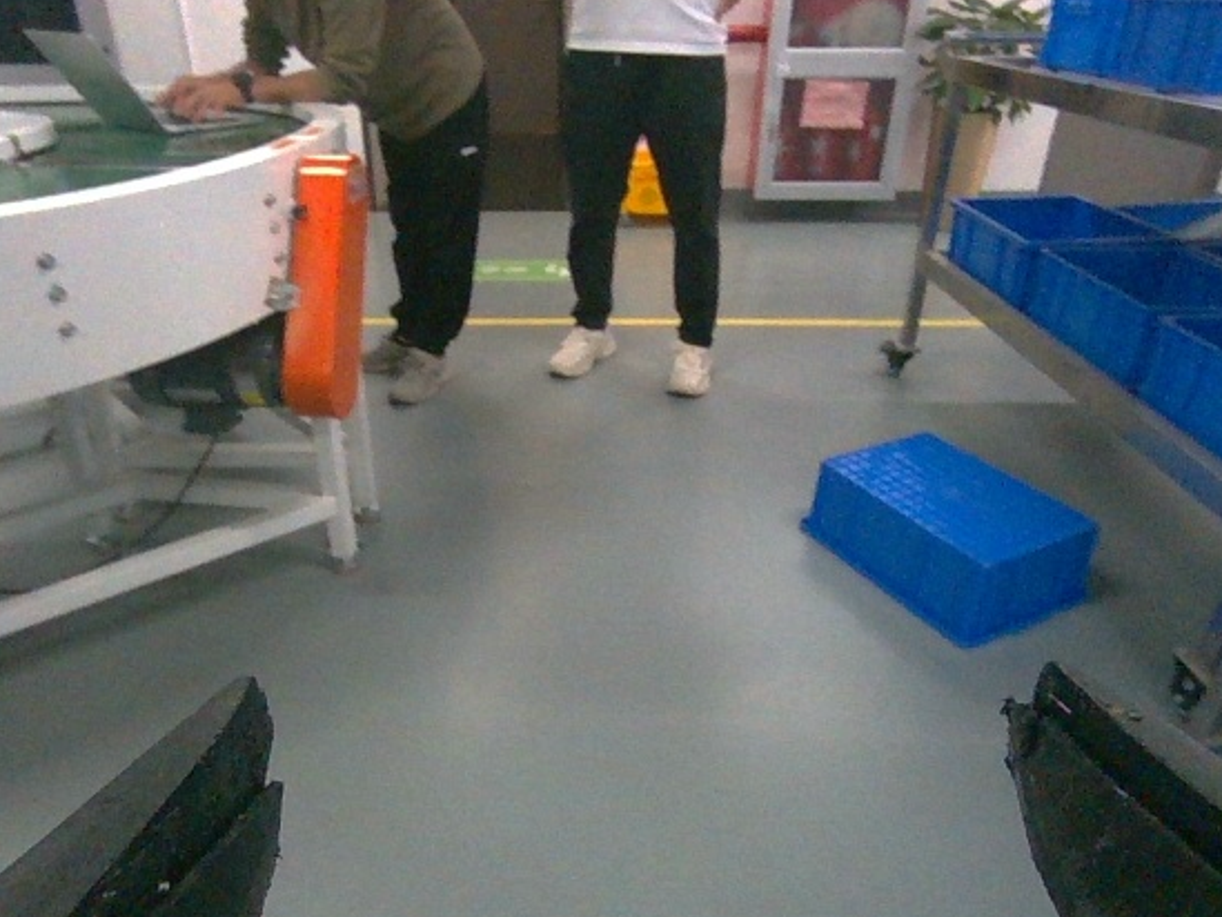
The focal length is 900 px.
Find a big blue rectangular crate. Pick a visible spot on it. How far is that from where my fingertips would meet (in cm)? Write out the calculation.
Where the fingertips would meet: at (651, 710), depth ≈ 10.0 cm
Big blue rectangular crate: at (978, 553), depth ≈ 162.5 cm
Forward = object depth - fingertip depth = 162.5 - 10.0 = 152.5 cm
Right of the fingertips ≈ 72.3 cm
Down from the fingertips ≈ 6.1 cm
Distance = √(forward² + right² + down²) = √(152.5² + 72.3² + 6.1²) = 168.9 cm
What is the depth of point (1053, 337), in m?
1.96
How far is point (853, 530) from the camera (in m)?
1.87
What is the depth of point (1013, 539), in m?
1.66
